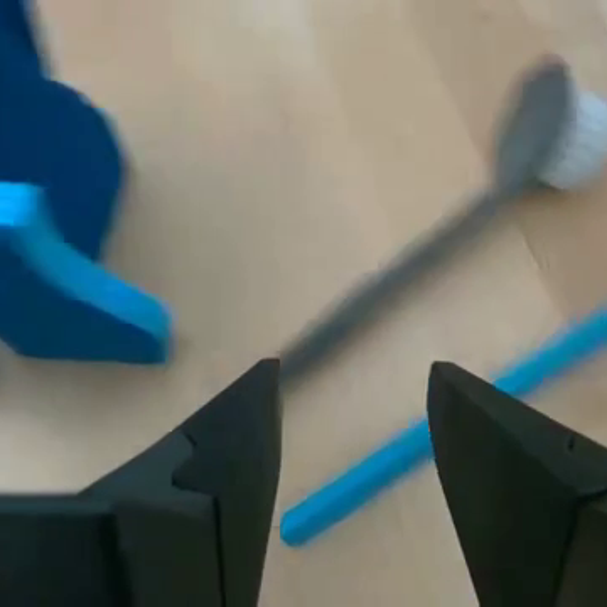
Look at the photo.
Q: Are my fingertips within 0.2 metres of the blue brush at (560, 363)?
A: Yes
Q: aim check on the grey brush at (442, 236), tolerance 0.027 metres
A: No
Q: Tell me the distance between the camera and the grey brush at (442, 236). Use meters. A rough figure will do. Reply in plain English.
A: Seen from the camera, the grey brush at (442, 236) lies at a depth of 0.22 metres.
